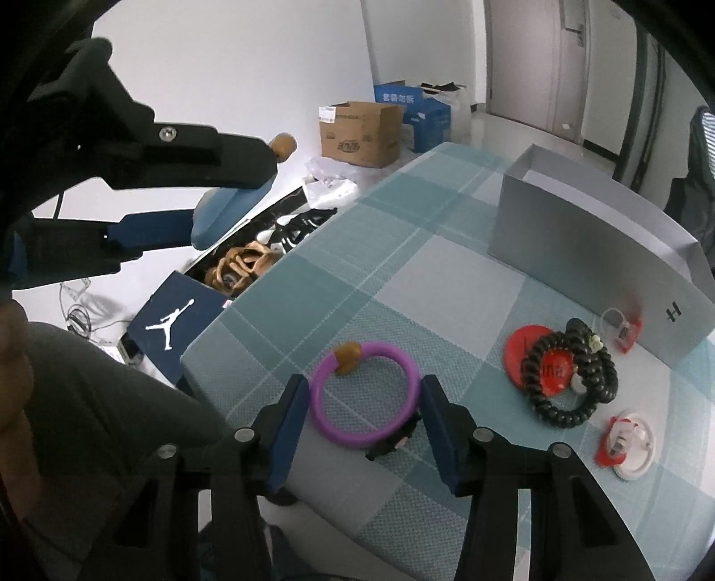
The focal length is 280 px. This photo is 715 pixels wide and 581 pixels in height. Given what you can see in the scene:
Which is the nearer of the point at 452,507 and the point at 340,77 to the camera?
the point at 452,507

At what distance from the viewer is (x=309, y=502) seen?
0.321 ft

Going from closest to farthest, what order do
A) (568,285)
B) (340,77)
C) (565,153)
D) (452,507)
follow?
1. (452,507)
2. (568,285)
3. (340,77)
4. (565,153)

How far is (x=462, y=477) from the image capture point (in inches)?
2.41

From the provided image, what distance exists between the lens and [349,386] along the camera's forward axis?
0.429 ft

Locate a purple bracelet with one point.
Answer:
[316, 402]

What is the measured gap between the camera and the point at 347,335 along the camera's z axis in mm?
149

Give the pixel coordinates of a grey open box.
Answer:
(595,264)

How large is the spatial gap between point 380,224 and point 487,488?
7.43 inches

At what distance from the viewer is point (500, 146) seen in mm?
1284

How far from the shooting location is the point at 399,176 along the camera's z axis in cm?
25.0

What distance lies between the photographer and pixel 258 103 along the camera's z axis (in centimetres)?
67.0

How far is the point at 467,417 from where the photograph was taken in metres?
0.083

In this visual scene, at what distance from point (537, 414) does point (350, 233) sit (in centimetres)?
17.2

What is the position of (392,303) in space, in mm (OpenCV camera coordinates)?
(16, -4, 159)

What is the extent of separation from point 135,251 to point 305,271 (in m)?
0.111

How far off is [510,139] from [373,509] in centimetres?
199.0

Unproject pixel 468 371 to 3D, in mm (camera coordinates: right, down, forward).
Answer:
(52, 31, 129)

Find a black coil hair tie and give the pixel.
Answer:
(572, 380)
